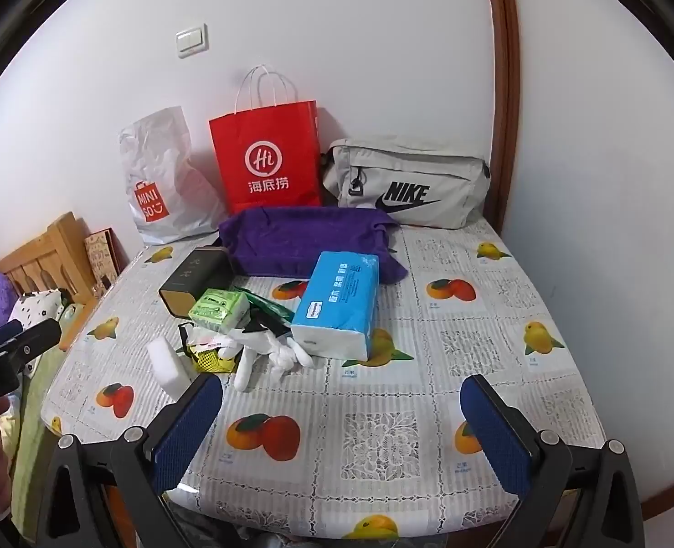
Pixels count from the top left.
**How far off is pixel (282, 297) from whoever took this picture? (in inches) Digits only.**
17.3

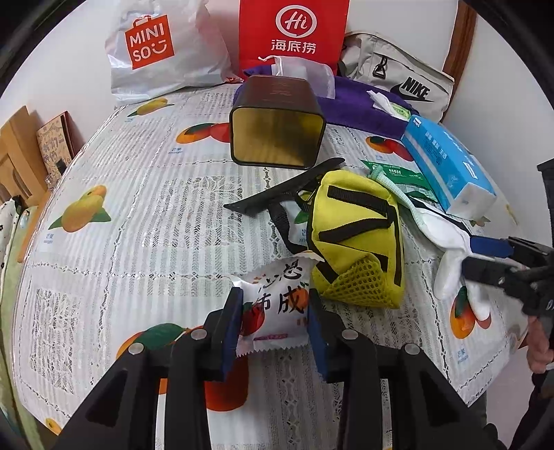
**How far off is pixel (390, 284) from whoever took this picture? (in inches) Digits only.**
4.6

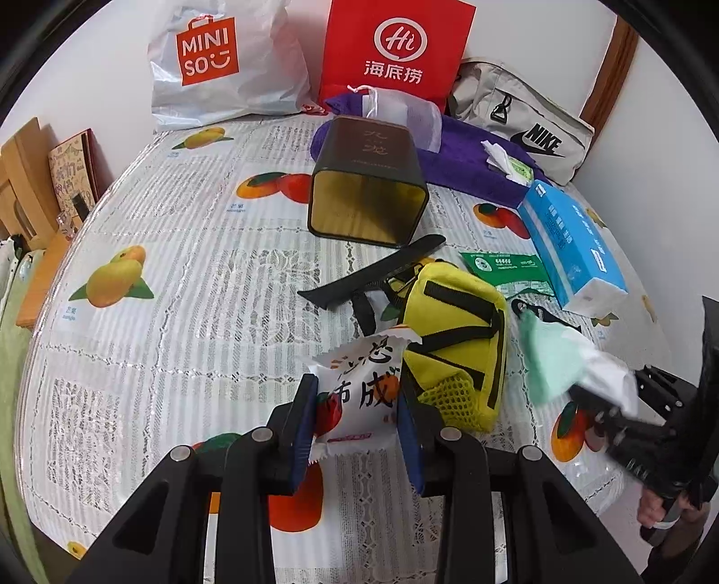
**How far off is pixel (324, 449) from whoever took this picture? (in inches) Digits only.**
4.2

